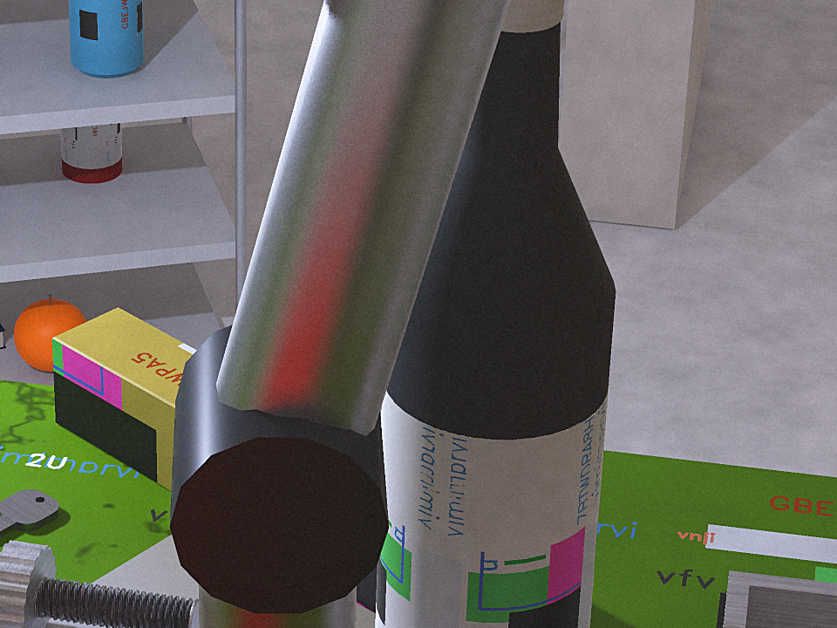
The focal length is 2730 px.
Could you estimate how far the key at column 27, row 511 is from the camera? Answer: 109.9 cm
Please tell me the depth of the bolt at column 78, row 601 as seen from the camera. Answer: 101.3 cm
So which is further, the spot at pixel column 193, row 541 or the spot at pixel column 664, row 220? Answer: The spot at pixel column 664, row 220
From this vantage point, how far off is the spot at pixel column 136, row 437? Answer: 112.3 cm
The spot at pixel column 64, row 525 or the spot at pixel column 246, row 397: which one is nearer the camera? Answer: The spot at pixel column 246, row 397
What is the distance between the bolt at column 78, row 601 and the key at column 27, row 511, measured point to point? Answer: 9.6 cm
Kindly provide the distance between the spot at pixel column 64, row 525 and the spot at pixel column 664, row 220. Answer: 169.9 cm
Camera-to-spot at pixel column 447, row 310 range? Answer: 87.0 cm
